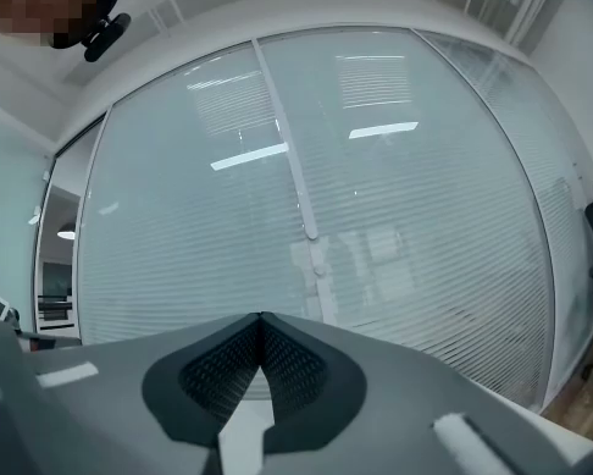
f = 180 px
Q1. How far off is the spot at pixel [372, 321] from whoever took this picture?
A1. 472 mm.

Q2. Work out how far the spot at pixel [111, 211] is from the spot at pixel [372, 321].
A2. 1066 mm.

Q3. The spot at pixel [156, 270] — depth?
A3. 514 mm.

Q4. Camera-to-spot at pixel [301, 288] range?
A4. 503 mm.

Q5. What's the distance to the spot at pixel [387, 184] from the camera position?
A5. 539 mm.

Q6. Taking 790 mm as the threshold, is the spot at pixel [347, 236] beyond it from the camera?
A6. No.

